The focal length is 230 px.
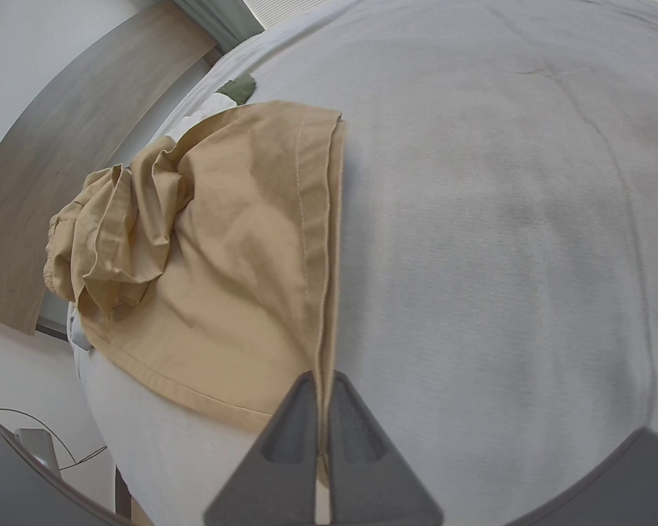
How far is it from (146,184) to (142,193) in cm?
1.1

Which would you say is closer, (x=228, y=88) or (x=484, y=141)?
(x=484, y=141)

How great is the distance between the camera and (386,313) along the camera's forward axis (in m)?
0.110

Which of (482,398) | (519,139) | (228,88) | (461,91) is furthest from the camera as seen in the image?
(228,88)

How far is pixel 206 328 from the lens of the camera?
138 millimetres

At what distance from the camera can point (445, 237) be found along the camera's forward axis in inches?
4.38

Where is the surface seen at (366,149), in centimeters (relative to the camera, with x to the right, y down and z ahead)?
(2.8, -8.3, 15.9)

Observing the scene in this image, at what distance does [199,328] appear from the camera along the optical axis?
0.463 ft

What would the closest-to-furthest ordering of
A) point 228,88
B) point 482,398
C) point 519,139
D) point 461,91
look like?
1. point 482,398
2. point 519,139
3. point 461,91
4. point 228,88

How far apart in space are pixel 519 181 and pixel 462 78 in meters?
0.116

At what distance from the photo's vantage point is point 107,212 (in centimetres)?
15.0

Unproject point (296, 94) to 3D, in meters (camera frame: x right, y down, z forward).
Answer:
(-0.041, -0.213, 0.250)

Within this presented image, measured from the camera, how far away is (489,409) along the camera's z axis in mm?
73

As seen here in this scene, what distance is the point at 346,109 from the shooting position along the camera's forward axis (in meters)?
0.191

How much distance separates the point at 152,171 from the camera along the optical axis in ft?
0.538

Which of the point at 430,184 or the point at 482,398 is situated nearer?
the point at 482,398

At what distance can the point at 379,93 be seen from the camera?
0.180 meters

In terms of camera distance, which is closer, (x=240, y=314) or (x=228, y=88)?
(x=240, y=314)

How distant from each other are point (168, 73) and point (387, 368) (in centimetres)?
125.9

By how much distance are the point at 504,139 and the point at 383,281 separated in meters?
0.117

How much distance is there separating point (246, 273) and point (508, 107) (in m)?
0.206

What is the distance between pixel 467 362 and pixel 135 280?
24.4 cm

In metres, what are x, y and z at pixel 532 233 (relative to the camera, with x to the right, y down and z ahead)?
(0.097, -0.013, 0.089)
